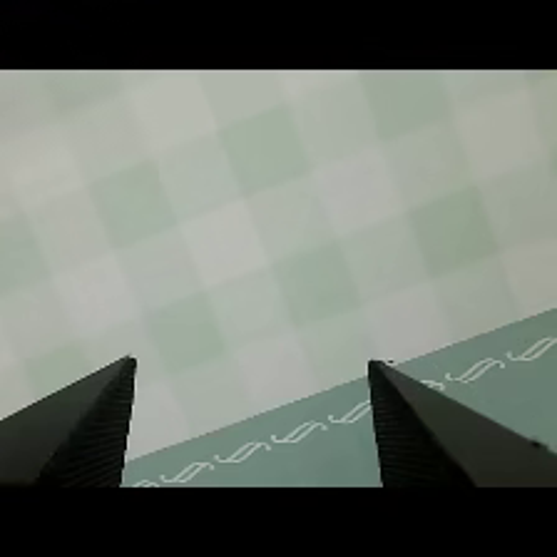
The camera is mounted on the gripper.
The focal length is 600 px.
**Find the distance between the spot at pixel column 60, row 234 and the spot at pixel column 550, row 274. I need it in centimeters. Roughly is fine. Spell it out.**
twenty-seven centimetres

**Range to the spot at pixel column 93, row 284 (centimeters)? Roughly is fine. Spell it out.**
thirty-four centimetres

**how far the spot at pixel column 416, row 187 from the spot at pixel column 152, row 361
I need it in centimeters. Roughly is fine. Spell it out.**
eighteen centimetres

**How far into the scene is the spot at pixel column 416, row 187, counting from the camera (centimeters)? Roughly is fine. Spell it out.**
thirty-two centimetres

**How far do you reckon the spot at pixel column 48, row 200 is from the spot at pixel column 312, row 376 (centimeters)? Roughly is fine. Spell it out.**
eighteen centimetres

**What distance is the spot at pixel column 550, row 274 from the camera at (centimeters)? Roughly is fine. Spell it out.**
thirty-two centimetres

